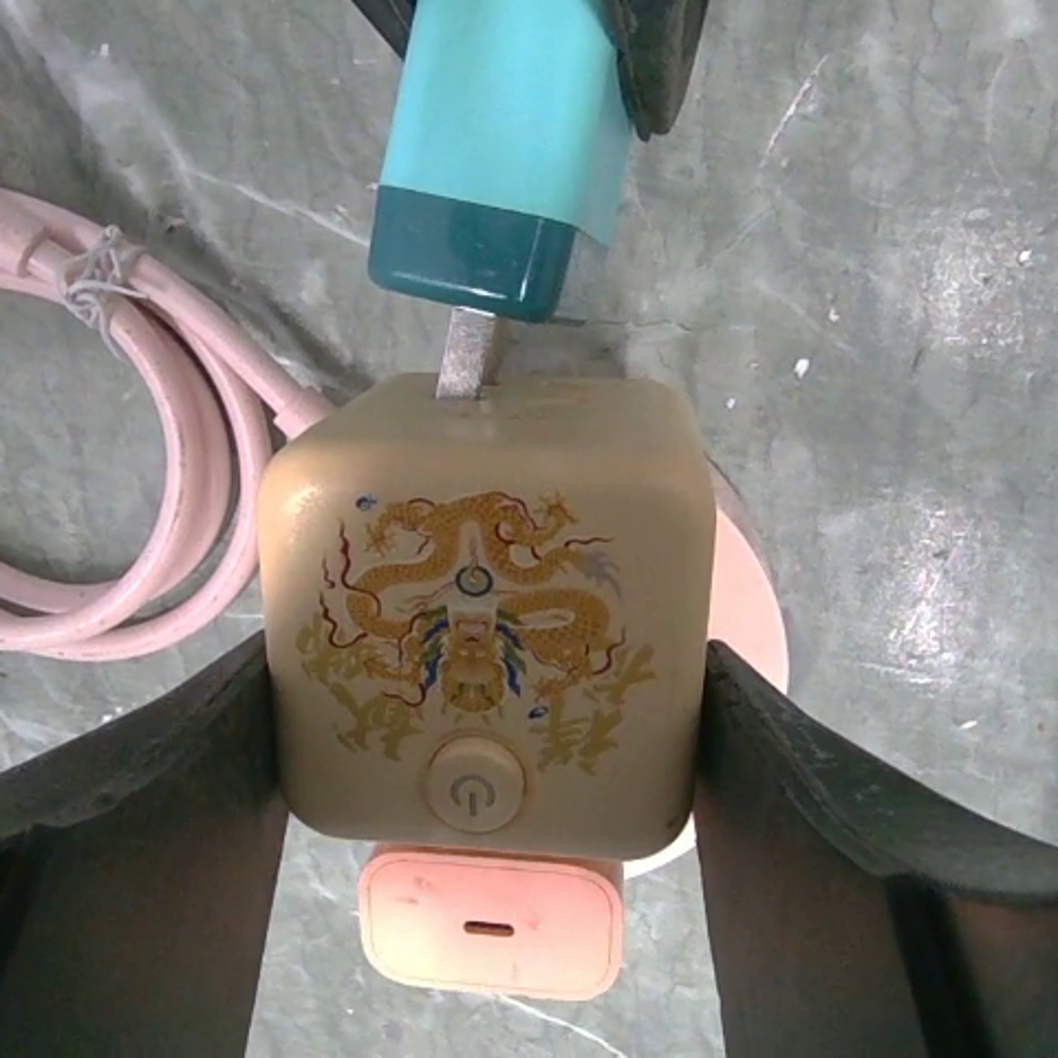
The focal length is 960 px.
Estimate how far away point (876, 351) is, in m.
0.183
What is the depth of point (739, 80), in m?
0.169
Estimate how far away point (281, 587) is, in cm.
11.4
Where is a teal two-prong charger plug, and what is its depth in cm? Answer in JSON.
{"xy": [510, 126], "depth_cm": 11.3}
